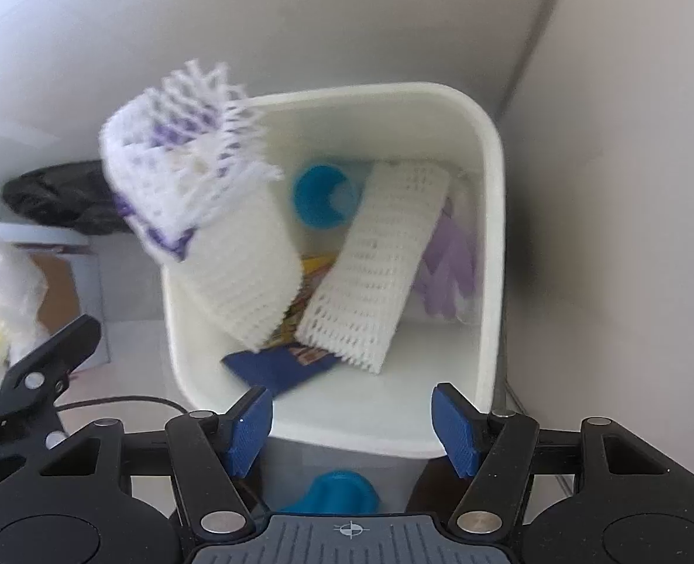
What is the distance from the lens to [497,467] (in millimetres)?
72

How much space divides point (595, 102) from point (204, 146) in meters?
0.237

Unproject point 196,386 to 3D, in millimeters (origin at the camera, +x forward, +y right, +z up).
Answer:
(282, -104, -71)

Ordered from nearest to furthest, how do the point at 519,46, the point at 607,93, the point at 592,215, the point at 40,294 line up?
the point at 607,93 < the point at 592,215 < the point at 519,46 < the point at 40,294

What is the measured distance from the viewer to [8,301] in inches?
20.03

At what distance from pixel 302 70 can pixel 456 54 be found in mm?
148

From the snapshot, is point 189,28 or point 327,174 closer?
point 189,28

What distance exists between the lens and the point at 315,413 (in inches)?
11.88

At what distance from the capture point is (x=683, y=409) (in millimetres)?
150

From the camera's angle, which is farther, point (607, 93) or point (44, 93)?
point (44, 93)

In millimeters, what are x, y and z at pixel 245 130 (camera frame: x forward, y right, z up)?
(199, -49, 73)

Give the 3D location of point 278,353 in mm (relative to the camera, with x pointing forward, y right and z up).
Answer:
(347, -56, -58)

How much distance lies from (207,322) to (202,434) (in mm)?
231

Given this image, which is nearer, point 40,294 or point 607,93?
point 607,93

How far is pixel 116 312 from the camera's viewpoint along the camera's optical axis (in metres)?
0.786

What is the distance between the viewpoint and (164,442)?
0.082 meters

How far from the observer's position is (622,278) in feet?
0.733

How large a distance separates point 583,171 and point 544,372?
0.206 m

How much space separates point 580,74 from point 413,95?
12.3 centimetres

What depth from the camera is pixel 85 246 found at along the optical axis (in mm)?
773

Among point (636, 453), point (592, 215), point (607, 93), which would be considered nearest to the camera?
point (636, 453)

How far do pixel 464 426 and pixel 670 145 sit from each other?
0.543ft

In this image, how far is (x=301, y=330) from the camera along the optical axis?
36.5 cm
